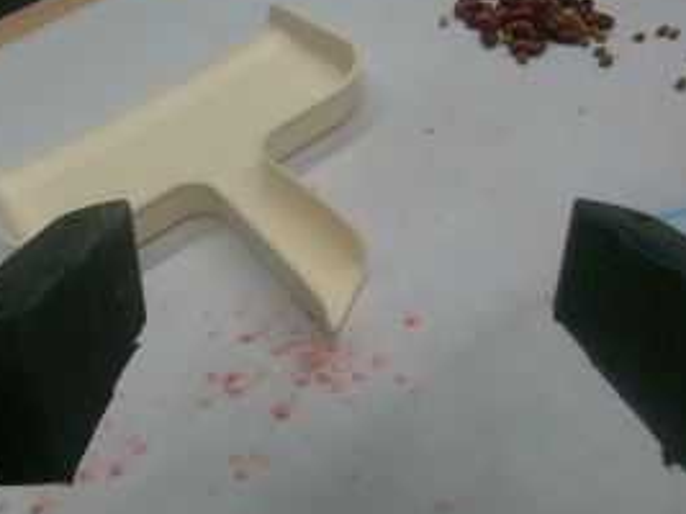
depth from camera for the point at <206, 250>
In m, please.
~0.213 meters
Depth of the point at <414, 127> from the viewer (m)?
~0.244 meters
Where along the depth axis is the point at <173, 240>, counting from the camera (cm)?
~21.8 centimeters
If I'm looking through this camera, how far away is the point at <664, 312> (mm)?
~81 millimeters
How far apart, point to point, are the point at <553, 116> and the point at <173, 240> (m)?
~0.165 meters
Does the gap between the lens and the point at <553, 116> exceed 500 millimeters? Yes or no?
no
